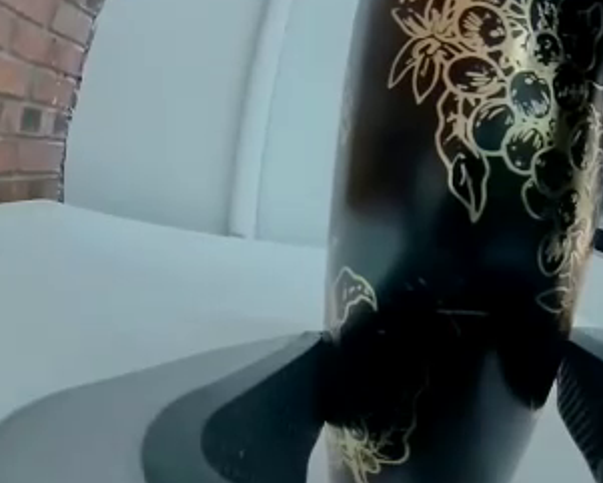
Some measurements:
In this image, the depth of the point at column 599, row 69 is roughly 1.7 inches.
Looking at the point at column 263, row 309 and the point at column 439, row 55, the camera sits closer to the point at column 439, row 55.
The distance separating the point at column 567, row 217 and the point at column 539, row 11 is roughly 2.2 inches.
